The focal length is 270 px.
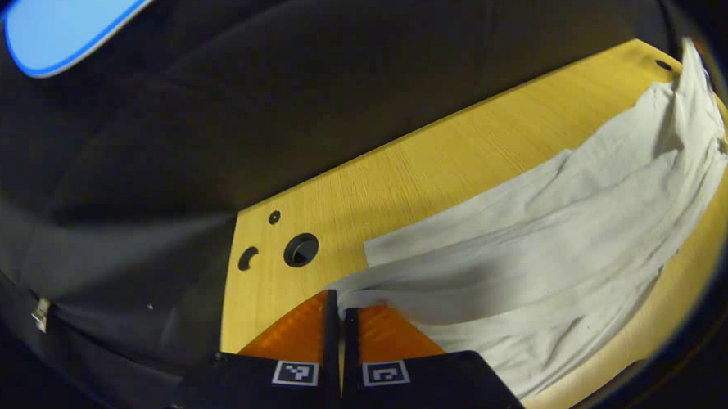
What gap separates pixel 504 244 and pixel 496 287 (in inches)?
1.69

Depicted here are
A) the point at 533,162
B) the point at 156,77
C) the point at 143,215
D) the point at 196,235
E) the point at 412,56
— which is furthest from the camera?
the point at 196,235

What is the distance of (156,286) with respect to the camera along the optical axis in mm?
366

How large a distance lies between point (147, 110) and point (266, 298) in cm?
28.7

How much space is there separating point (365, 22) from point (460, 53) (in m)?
0.121

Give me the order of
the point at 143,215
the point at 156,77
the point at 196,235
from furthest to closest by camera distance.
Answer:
the point at 196,235 > the point at 143,215 > the point at 156,77

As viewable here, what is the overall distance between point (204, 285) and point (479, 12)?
65.4 cm

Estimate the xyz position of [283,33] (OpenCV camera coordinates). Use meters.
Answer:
(-0.065, -0.162, 0.167)

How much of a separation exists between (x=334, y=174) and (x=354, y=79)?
0.619 feet

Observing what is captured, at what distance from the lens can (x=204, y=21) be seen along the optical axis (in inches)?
5.08

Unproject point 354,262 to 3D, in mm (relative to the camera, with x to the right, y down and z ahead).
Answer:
(-10, 76, 291)

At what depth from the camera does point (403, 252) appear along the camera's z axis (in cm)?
26.3

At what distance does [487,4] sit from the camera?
6.77 inches

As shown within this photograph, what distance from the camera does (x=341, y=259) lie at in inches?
11.83

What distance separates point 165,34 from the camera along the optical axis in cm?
12.2

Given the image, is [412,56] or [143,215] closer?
[412,56]

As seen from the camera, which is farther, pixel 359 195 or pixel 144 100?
pixel 359 195

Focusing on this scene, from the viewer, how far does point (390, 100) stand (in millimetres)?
279

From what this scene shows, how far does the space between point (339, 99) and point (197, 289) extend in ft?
1.560

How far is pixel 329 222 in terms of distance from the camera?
346 mm

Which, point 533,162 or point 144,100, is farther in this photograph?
point 533,162

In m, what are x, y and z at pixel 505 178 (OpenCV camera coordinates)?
(0.165, -0.029, 0.271)

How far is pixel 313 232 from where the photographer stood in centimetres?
34.5
